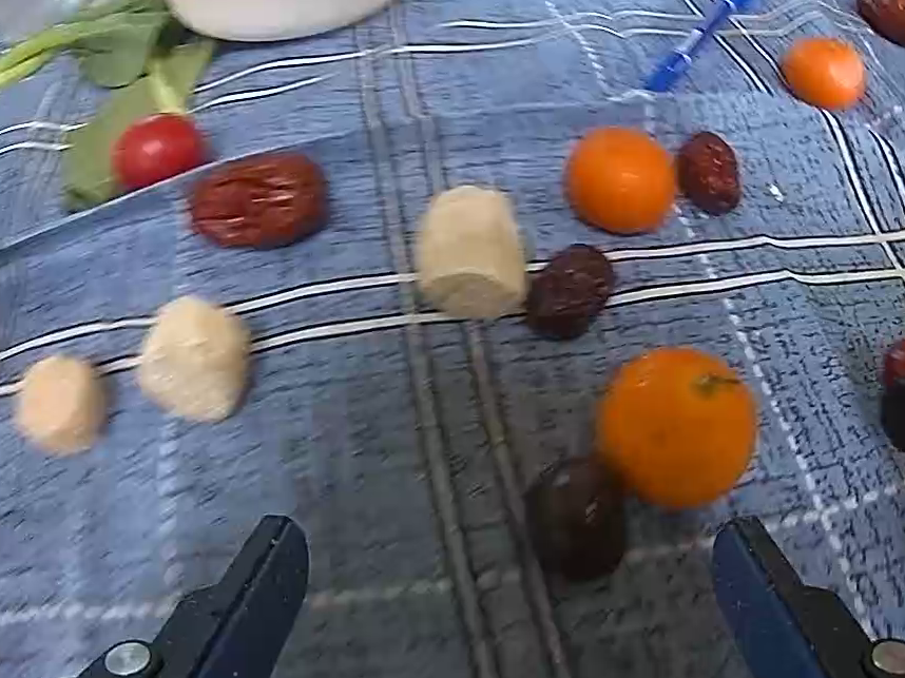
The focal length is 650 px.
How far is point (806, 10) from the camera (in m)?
0.266
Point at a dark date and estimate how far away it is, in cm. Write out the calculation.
Location: (575, 521)
Endpoints: (527, 524), (625, 514)
Span in the image = √((625 - 527)² + (524 - 514)²) = 99 px
Actual span ≈ 2.0 cm
Distance from the camera = focal length · actual span / span in the image = 650 · 2.0 / 99 = 13.1 cm
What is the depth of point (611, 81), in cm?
22.7
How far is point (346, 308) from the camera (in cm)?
17.4
